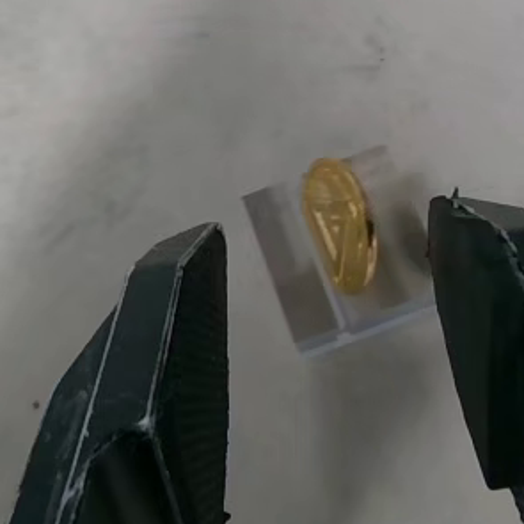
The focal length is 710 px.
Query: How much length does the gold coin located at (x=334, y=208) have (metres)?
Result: 0.025 m
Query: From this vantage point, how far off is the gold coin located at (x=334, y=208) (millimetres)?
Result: 127 mm
